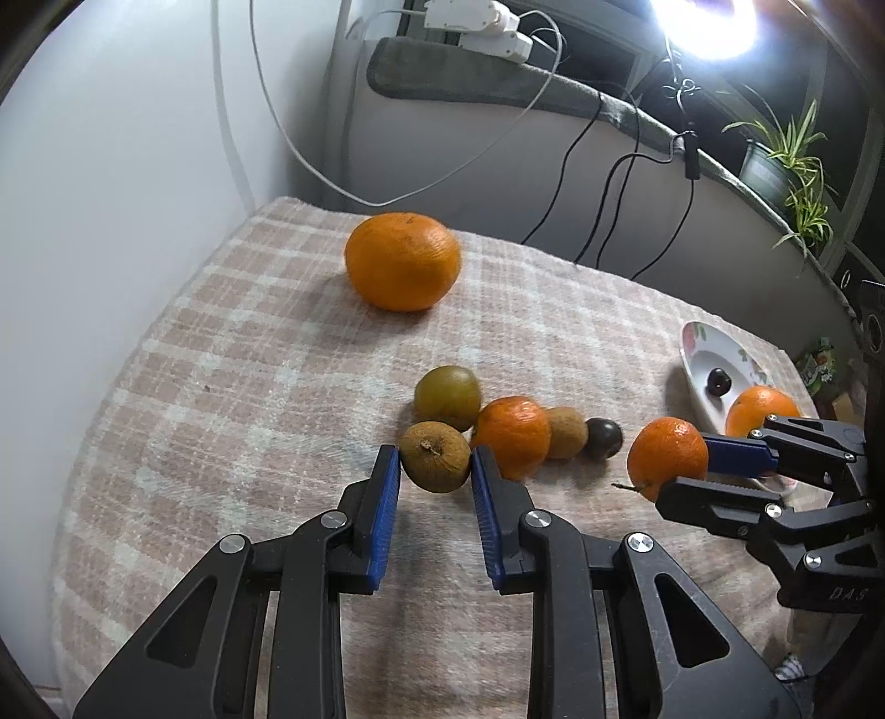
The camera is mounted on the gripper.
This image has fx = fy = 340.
Operator: To keep the part of the cloth at (249, 387) in view, which half of the photo should you cover, the right or left?
Robot: right
Operator: When handing tools across in bottom-to-top image order, which of the greenish fruit at (447, 390) or the large orange at (403, 259) passes over first?
Robot: the greenish fruit
